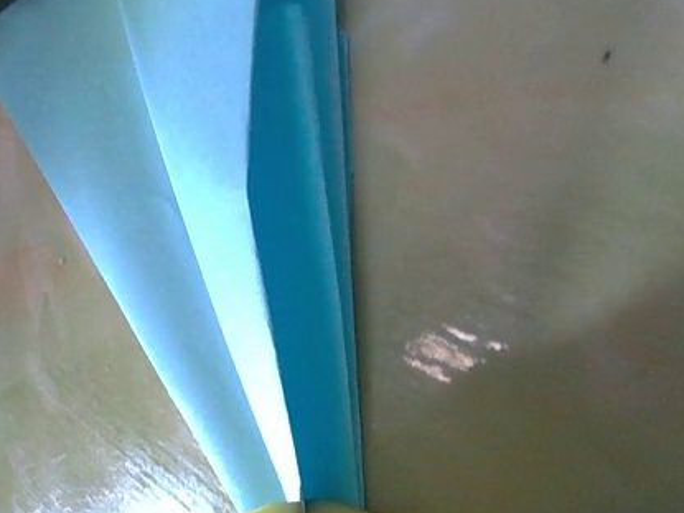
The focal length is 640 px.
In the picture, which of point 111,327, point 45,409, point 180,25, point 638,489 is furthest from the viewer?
point 45,409

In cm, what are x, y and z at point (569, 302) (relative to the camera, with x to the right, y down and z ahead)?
(2.2, 0.4, 6.3)

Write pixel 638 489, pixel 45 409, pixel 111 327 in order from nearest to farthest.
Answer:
pixel 638 489, pixel 111 327, pixel 45 409

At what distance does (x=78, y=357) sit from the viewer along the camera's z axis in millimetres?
137

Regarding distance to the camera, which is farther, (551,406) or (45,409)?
(45,409)

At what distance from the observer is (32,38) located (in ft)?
0.386

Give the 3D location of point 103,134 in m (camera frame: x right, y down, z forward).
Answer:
(-0.041, -0.021, 0.109)

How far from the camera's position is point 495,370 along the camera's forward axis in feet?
0.228

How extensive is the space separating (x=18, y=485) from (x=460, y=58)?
0.183 m

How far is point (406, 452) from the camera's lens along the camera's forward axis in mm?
80

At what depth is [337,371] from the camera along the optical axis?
8.2 centimetres

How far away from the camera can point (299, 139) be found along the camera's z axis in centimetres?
7.6

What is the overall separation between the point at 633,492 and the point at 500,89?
1.59 inches

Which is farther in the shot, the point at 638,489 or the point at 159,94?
the point at 159,94

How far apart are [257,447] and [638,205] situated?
0.214 ft

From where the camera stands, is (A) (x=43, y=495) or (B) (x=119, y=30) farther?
(A) (x=43, y=495)

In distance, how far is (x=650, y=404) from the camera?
2.35 inches

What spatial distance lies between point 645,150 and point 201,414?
0.079 metres

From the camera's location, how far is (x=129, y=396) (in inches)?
4.92

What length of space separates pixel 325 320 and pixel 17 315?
0.110m

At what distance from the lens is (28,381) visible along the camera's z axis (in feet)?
0.526

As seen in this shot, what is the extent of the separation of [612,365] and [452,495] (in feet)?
0.088

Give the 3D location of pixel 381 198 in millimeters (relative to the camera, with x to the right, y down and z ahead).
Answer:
(4, -7, 75)
